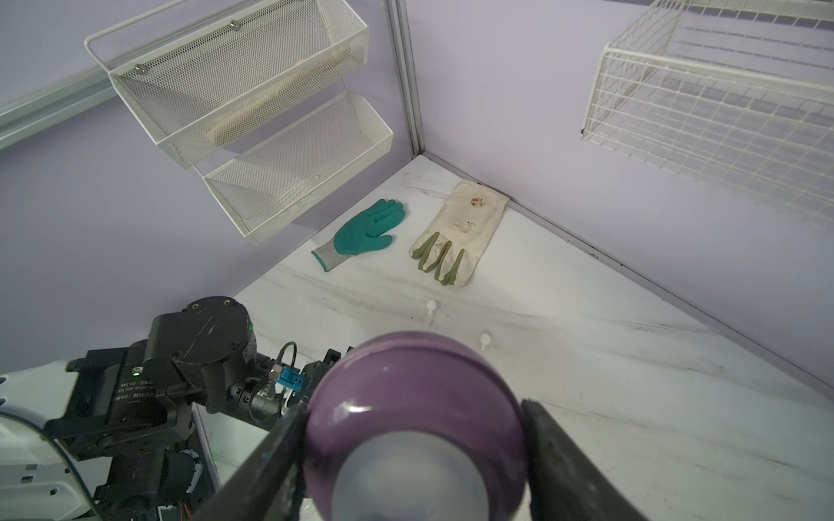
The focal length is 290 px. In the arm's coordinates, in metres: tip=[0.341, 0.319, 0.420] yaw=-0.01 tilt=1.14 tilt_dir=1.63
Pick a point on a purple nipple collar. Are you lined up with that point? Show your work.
Purple nipple collar: pixel (414, 406)
Going straight down, the gripper lands at: (413, 421)
Error right in the image ≈ 0.004 m
Error up in the image ≈ -0.002 m
Image right, in the arm's axes = (cos(yaw), sin(yaw)) = (cos(-0.01), sin(-0.01)) = (1.000, -0.010)
Image up, in the arm's axes = (-sin(yaw), cos(yaw)) = (0.010, 1.000)
Move = error right × image right + error up × image up = 0.004 × (1.000, -0.010) + (-0.002) × (0.010, 1.000) = (0.004, -0.002) m
Goal = tip + move = (0.341, 0.319) + (0.004, -0.002) = (0.345, 0.317) m
Distance to move = √(0.004² + (-0.002)²) = 0.004 m
Lined up (within 0.02 m)? 0.004 < 0.02, so yes
